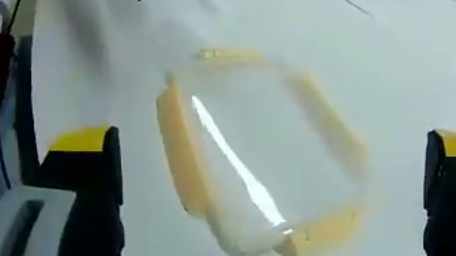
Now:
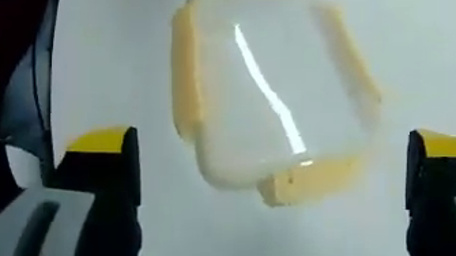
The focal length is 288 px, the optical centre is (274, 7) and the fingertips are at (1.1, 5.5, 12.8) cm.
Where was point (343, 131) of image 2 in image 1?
[338, 190]
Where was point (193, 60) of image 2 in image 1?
[188, 139]
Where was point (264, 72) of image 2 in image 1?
[256, 147]
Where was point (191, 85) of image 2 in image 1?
[190, 162]
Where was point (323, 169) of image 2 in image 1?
[331, 223]
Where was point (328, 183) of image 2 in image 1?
[338, 236]
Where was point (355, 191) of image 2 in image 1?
[363, 237]
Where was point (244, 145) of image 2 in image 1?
[255, 211]
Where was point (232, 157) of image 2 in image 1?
[246, 225]
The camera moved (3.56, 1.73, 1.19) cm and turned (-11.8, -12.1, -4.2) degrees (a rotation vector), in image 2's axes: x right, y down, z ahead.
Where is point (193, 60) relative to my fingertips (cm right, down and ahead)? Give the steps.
In image 1: (188, 139)
Lens distortion: too large to triangulate
Depth ≈ 21.6 cm
Right of the camera ≈ -6.3 cm
Down from the camera ≈ 4.1 cm
Offset = (right, down, depth) − fingertips = (-6.3, 4.1, 21.6) − (1.1, 5.5, 12.8) = (-7.4, -1.4, 8.8) cm
Is that point where the fingertips would close? no
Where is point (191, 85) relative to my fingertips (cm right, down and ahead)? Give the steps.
In image 1: (190, 162)
Lens distortion: too large to triangulate
Depth ≈ 20.0 cm
Right of the camera ≈ -6.1 cm
Down from the camera ≈ 5.7 cm
Offset = (right, down, depth) − fingertips = (-6.1, 5.7, 20.0) − (1.1, 5.5, 12.8) = (-7.2, 0.2, 7.2) cm
Is that point where the fingertips would close? no
